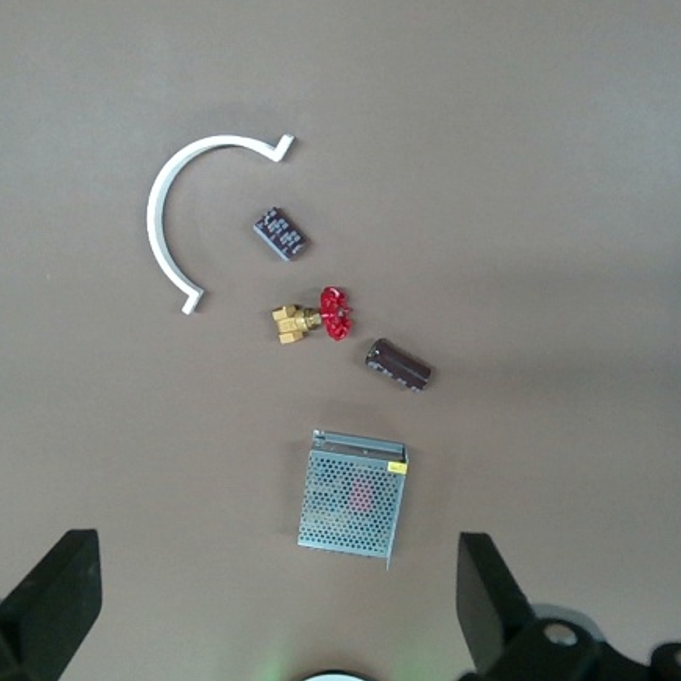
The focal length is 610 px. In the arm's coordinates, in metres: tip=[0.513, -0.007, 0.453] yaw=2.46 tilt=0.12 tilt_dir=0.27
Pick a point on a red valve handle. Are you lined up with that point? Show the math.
Red valve handle: pixel (334, 310)
Where the gripper would land: (336, 321)
Error right in the image ≈ -0.002 m
Error up in the image ≈ 0.010 m
Image right, in the arm's axes = (cos(yaw), sin(yaw)) = (cos(2.46), sin(2.46)) = (-0.777, 0.630)
Image up, in the arm's axes = (-sin(yaw), cos(yaw)) = (-0.630, -0.777)
Move = error right × image right + error up × image up = -0.002 × (-0.777, 0.630) + 0.010 × (-0.630, -0.777) = (-0.005, -0.009) m
Target = tip + move = (0.513, -0.007) + (-0.005, -0.009) = (0.508, -0.016) m
Length of the move = √((-0.005)² + (-0.009)²) = 0.010 m
Lined up (within 0.02 m)? 0.010 < 0.02, so yes
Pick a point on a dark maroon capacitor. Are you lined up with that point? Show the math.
Dark maroon capacitor: pixel (385, 357)
Where the gripper would land: (336, 321)
Error right in the image ≈ 0.048 m
Error up in the image ≈ -0.040 m
Image right, in the arm's axes = (cos(yaw), sin(yaw)) = (cos(2.46), sin(2.46)) = (-0.777, 0.630)
Image up, in the arm's axes = (-sin(yaw), cos(yaw)) = (-0.630, -0.777)
Move = error right × image right + error up × image up = 0.048 × (-0.777, 0.630) + (-0.040) × (-0.630, -0.777) = (-0.012, 0.061) m
Target = tip + move = (0.513, -0.007) + (-0.012, 0.061) = (0.501, 0.054) m
Length of the move = √((-0.012)² + 0.061²) = 0.062 m
Lined up (within 0.02 m)? 0.062 ≥ 0.02, so no
